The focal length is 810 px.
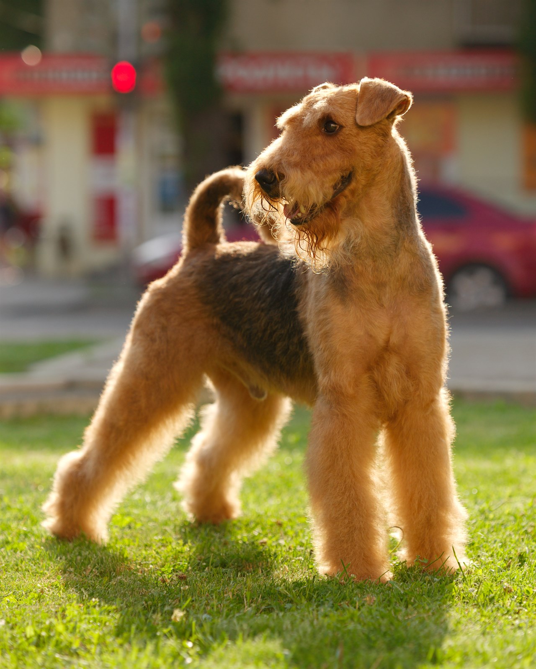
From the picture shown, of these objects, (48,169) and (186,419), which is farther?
(48,169)

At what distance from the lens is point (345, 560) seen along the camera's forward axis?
11.0 ft

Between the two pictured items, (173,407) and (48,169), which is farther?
(48,169)

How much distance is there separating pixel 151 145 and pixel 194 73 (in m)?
4.08

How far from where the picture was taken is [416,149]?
18.8 m

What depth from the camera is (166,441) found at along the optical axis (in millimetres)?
4238

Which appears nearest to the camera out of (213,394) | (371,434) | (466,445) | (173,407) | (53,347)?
(371,434)

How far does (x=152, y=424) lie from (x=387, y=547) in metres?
1.36

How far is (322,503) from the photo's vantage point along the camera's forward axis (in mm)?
3369

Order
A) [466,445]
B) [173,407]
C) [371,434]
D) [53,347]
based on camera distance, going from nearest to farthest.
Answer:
[371,434] < [173,407] < [466,445] < [53,347]

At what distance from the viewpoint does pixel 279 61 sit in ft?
57.6

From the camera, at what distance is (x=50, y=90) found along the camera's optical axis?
18.3 m

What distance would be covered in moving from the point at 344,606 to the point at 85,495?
1666 mm

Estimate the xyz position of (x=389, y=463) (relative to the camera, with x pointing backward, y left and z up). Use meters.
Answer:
(-3.58, -0.54, -0.57)

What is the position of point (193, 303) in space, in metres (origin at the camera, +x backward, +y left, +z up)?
(-4.11, 0.38, 0.16)

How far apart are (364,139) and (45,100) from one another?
17718 millimetres

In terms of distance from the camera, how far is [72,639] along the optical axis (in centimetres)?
283

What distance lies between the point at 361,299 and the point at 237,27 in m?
16.8

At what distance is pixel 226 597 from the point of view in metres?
3.27

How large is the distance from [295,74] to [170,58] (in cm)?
295

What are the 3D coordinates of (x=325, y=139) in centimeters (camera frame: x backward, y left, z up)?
(-335, -24, 81)

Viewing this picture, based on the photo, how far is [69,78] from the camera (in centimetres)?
1814

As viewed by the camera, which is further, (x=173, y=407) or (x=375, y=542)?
(x=173, y=407)
